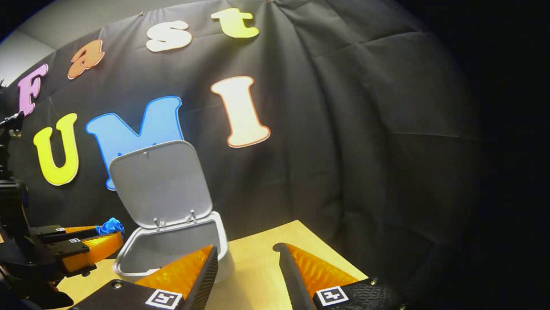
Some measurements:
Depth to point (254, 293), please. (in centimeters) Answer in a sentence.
From the lens, point (254, 293) is about 36.6 cm away.
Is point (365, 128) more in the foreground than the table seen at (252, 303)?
No
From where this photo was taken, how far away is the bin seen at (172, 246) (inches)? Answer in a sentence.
The camera is separated from the bin seen at (172, 246) by 13.2 in.
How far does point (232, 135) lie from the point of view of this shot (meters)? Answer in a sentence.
In camera coordinates, point (232, 135) has a depth of 0.653 m.
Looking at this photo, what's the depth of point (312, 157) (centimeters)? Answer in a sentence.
The camera is separated from point (312, 157) by 77.8 cm.
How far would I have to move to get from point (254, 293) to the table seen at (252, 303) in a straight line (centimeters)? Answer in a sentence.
A straight line from point (254, 293) to the table seen at (252, 303) would be 4.0 cm long.
